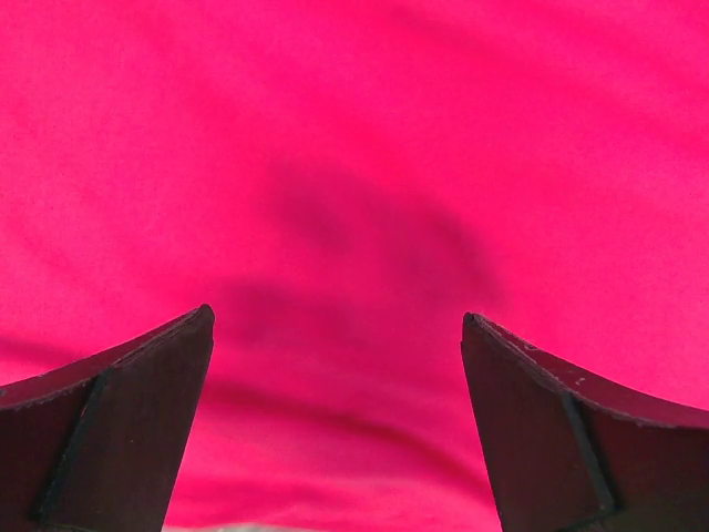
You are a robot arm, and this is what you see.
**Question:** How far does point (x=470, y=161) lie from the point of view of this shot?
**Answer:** Looks like 20.6cm.

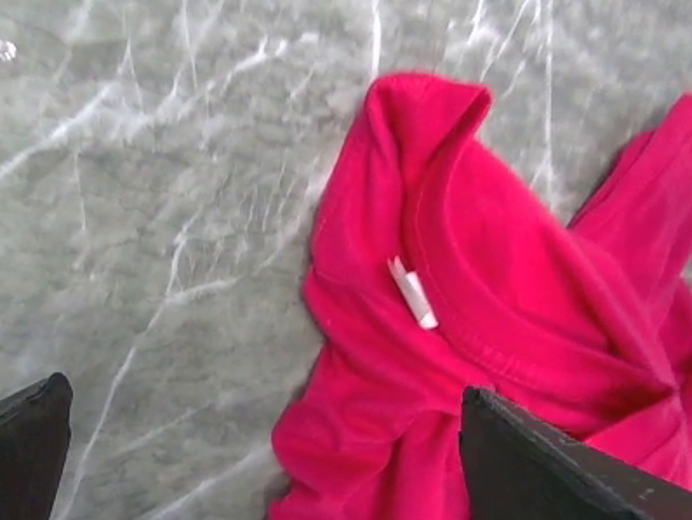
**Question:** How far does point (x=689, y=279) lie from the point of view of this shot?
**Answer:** Looks like 42.7cm.

